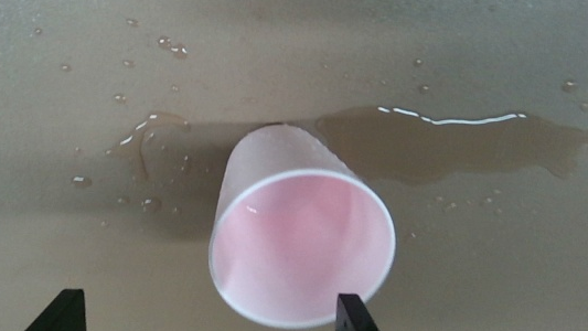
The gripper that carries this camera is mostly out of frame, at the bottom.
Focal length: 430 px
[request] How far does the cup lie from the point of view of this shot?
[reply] 251 mm
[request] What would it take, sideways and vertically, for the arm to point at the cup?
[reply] 50 mm to the right / 32 mm up
